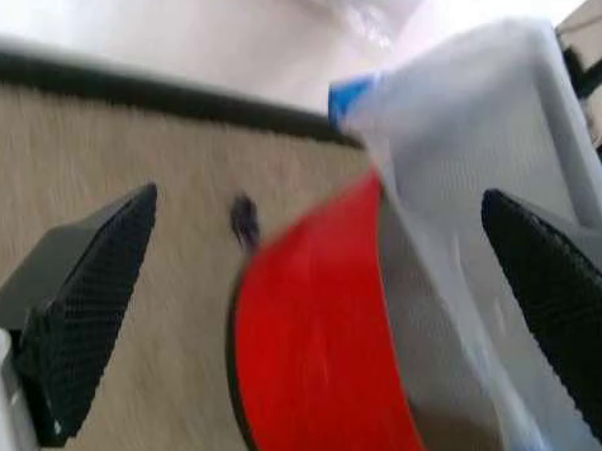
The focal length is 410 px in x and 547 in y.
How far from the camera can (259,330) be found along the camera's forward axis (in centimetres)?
32.4

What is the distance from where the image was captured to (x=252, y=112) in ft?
1.911

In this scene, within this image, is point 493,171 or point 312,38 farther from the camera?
point 312,38

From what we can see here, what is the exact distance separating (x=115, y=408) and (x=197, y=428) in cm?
8.4

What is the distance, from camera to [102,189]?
0.454 metres

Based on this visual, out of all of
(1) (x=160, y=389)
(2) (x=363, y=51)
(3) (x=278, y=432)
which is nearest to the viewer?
(3) (x=278, y=432)

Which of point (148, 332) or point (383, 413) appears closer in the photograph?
point (383, 413)

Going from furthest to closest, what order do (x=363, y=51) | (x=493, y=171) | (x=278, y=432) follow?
1. (x=363, y=51)
2. (x=278, y=432)
3. (x=493, y=171)

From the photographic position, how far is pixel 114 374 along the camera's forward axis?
1.333ft

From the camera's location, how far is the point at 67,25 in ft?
1.278

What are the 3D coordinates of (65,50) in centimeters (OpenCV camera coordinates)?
(-24.4, -13.6, 41.2)

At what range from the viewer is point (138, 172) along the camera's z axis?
0.486 metres

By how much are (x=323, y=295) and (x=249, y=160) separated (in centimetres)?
34.5

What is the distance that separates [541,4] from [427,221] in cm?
47.9

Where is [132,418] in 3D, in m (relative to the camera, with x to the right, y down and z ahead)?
(-0.164, 0.141, 0.403)

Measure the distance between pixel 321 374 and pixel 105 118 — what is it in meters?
0.360

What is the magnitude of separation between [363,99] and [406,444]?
0.183m

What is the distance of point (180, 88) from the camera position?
50.3 centimetres

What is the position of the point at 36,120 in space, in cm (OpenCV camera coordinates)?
(-28.6, -8.4, 43.0)

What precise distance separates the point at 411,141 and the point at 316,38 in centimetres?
27.0

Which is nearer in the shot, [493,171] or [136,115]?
[493,171]

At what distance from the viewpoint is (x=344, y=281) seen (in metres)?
0.271

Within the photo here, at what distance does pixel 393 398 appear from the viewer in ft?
0.803
